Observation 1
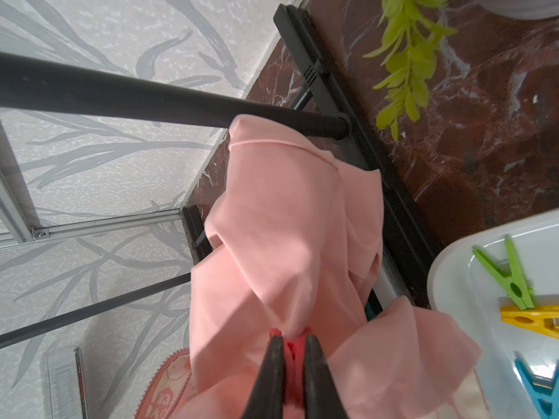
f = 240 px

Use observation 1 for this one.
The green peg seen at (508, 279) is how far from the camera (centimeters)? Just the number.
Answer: 19.4
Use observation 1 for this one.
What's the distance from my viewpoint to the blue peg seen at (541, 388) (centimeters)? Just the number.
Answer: 19.3
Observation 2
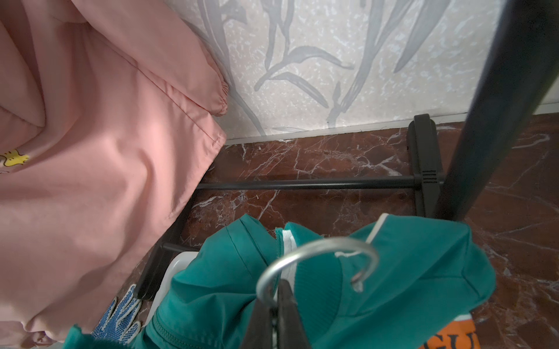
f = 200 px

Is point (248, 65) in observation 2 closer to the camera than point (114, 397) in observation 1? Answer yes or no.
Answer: Yes
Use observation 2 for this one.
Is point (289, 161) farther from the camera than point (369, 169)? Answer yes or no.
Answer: Yes
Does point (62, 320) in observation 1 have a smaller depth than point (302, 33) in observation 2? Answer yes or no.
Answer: No
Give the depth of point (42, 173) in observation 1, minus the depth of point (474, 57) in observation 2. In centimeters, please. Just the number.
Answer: 23.7
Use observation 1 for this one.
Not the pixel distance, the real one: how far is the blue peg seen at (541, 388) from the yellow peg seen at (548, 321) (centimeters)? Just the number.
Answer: 6.1
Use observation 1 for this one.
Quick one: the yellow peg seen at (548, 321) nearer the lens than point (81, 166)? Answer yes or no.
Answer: Yes
